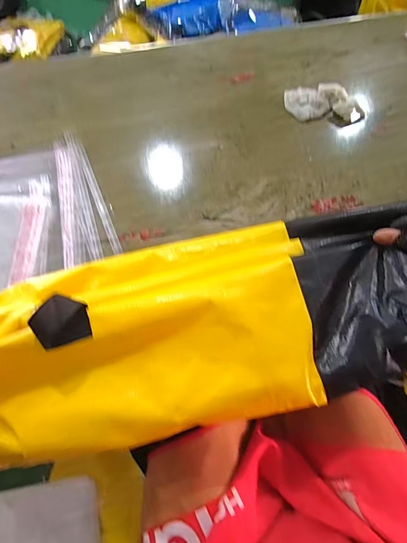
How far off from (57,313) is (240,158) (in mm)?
360

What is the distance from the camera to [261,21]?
0.989 m

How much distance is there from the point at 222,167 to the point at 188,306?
258mm

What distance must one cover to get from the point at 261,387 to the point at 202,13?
3.724 feet

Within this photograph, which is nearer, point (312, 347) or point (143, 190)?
point (312, 347)

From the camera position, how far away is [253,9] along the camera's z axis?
0.991 metres

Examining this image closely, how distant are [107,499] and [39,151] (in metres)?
0.750

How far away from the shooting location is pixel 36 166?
1.779ft

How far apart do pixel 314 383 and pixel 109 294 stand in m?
0.253

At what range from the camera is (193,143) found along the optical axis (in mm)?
553

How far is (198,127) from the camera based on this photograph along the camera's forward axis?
0.566 m

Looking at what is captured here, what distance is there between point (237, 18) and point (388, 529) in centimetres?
119.1

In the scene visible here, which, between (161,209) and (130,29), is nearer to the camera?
(161,209)

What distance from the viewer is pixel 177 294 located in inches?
15.49

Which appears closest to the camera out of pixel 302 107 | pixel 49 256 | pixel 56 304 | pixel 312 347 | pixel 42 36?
pixel 56 304

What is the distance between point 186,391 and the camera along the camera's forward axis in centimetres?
36.2

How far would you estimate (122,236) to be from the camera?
496 millimetres

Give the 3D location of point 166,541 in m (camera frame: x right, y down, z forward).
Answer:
(-0.044, 0.320, 0.410)

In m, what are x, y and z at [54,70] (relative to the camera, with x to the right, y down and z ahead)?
(-0.256, -0.347, 0.595)

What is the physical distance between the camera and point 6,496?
776 mm

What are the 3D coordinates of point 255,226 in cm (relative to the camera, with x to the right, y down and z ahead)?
(7.1, -6.2, 47.4)

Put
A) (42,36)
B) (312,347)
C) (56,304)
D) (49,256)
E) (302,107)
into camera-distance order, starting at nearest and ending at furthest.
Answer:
(56,304) → (312,347) → (49,256) → (302,107) → (42,36)

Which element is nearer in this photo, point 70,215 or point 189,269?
point 189,269
